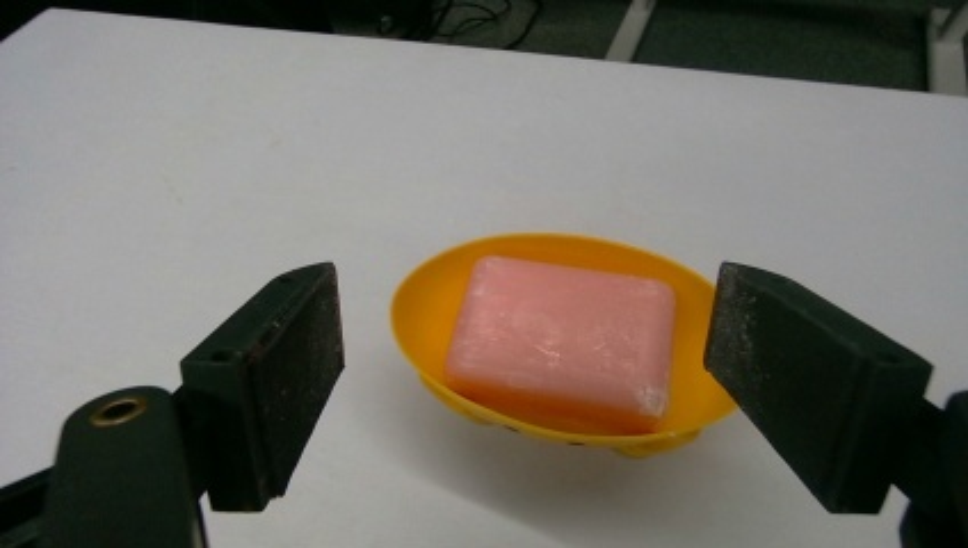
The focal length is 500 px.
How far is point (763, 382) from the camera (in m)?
0.084
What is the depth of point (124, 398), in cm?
6.4
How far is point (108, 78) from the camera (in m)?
0.406
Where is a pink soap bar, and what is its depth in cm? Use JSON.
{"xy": [560, 357], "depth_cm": 16.5}
